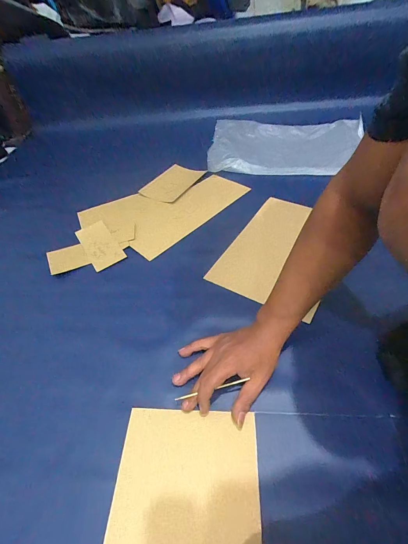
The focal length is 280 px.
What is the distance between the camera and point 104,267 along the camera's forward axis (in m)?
0.588

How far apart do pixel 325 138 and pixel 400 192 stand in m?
0.840

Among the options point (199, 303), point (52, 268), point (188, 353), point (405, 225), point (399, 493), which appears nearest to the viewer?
point (405, 225)

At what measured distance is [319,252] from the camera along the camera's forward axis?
0.350 meters

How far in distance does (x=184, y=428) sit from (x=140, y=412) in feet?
0.213

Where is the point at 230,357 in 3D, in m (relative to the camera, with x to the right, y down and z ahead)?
(0.035, 0.115, 0.375)

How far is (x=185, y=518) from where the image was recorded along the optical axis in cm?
31.2

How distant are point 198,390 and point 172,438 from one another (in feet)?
0.225

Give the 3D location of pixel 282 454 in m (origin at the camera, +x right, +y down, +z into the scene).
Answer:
(0.098, 0.226, 0.345)

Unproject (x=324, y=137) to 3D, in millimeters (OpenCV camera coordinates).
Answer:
(383, -429, 886)

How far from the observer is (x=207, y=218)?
2.249ft

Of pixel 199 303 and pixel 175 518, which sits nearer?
pixel 175 518

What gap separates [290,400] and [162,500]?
7.80 inches

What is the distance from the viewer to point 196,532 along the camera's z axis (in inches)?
11.94

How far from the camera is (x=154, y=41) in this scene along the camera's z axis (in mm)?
671

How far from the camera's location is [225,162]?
0.800 metres

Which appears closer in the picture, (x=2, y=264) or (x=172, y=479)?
(x=172, y=479)

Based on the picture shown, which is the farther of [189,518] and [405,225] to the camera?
[189,518]

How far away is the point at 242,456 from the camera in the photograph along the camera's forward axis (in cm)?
34.9

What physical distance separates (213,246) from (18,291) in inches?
17.27

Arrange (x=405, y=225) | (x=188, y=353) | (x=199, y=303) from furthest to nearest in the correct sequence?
(x=199, y=303) → (x=188, y=353) → (x=405, y=225)

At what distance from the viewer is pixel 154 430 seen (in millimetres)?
374

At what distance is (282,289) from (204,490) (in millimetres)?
263
